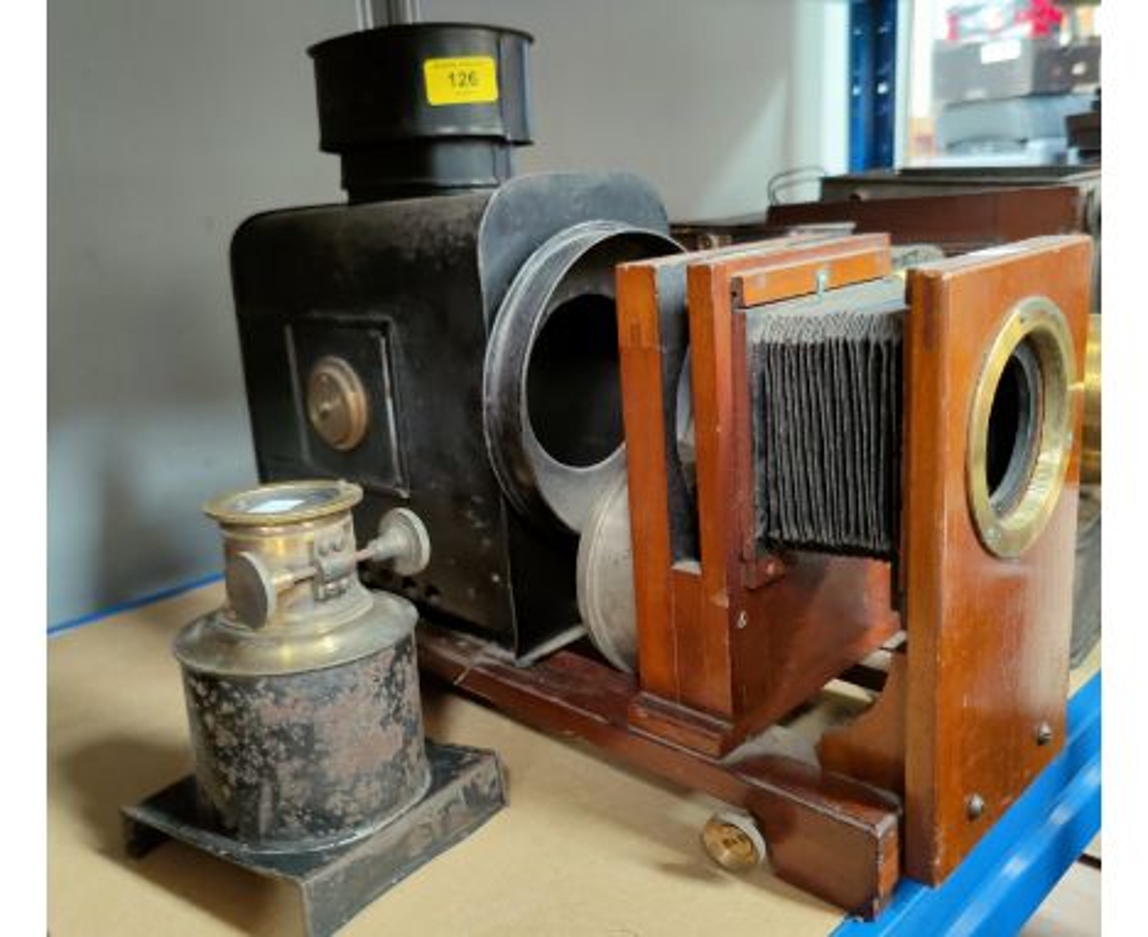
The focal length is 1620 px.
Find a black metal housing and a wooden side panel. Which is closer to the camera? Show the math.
Black metal housing: pixel (428, 371), depth ≈ 82.9 cm
Wooden side panel: pixel (972, 587), depth ≈ 65.5 cm
Comparison: 65.5 < 82.9
Closer: wooden side panel
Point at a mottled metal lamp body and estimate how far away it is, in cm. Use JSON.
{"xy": [302, 683], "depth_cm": 67.4}
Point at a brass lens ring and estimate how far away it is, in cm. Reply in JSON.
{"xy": [1031, 428], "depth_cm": 70.8}
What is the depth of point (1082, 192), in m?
1.060
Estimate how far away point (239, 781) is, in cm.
68.7
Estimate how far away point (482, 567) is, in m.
0.832
